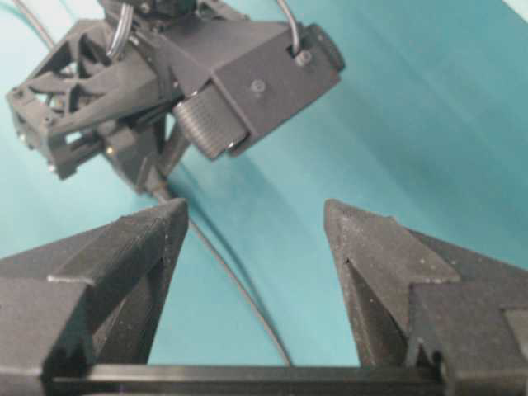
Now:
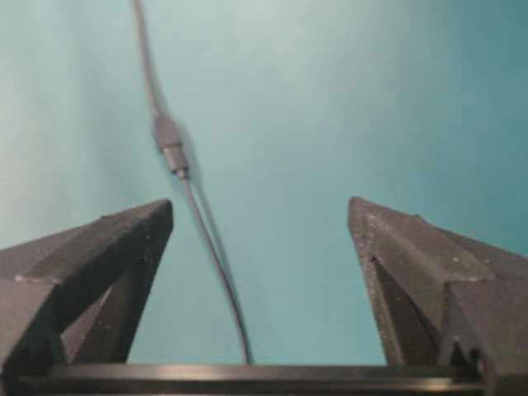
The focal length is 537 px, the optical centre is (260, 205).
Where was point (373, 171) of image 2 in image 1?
[320, 184]
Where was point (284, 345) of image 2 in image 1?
[294, 362]
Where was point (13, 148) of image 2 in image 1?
out of view
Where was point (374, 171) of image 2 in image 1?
[321, 184]
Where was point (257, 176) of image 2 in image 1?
[223, 212]
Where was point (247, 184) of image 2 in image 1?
[216, 222]
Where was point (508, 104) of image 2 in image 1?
[408, 99]
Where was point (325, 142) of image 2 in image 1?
[272, 165]
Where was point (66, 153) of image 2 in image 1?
[23, 232]
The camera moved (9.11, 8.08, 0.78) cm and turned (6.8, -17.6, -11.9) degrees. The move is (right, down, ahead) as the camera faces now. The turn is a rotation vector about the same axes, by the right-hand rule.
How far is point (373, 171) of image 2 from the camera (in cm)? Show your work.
Same point in image 1: (320, 184)
Lens distortion: small
With the camera's turn undone = (320, 184) rotated by (-6.8, 17.6, 11.9) degrees = (495, 281)
Shift in x = 495 - 373 = 122 px
Pixels from centre = 495 - 260 = 235 px
Depth = (focal length * move right - pixels from centre * move ahead) / shift = (537 * 9.11 - 235 * 0.78) / 122 = (4892.07 - 183.3) / 122 = 4708.77 / 122 = 38.6 cm
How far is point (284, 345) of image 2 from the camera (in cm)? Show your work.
Same point in image 1: (294, 362)
Lens distortion: small
With the camera's turn undone = (294, 362) rotated by (-6.8, 17.6, 11.9) degrees = (428, 469)
Shift in x = 428 - 284 = 144 px
Pixels from centre = 428 - 260 = 168 px
Depth = (focal length * move right - pixels from centre * move ahead) / shift = (537 * 9.11 - 168 * 0.78) / 144 = (4892.07 - 131.04) / 144 = 4761.03 / 144 = 33.1 cm
